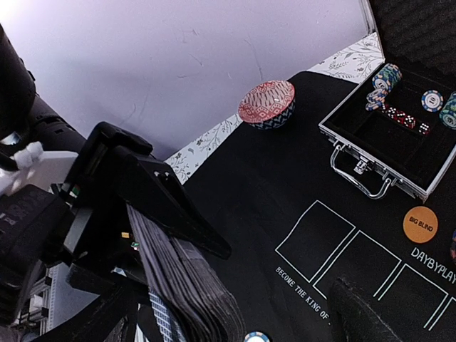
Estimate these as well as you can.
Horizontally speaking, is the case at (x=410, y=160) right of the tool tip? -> yes
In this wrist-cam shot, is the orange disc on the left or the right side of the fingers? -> right
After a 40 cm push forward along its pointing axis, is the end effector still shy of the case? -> no
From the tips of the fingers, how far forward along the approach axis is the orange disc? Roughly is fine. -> approx. 12 cm
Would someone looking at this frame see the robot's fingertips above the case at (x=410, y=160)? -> no
